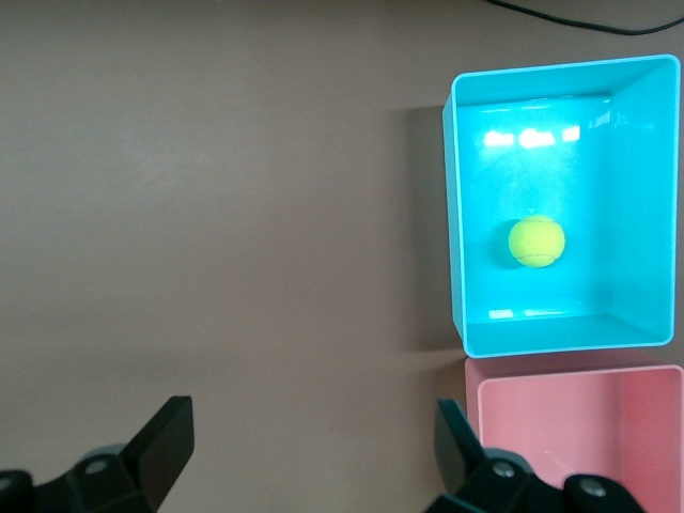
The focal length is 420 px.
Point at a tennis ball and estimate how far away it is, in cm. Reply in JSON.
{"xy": [534, 241], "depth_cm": 50.9}
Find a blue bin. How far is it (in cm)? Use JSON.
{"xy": [641, 192], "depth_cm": 49.3}
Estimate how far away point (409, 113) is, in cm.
54.4
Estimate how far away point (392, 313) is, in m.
0.580
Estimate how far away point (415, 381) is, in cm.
59.1
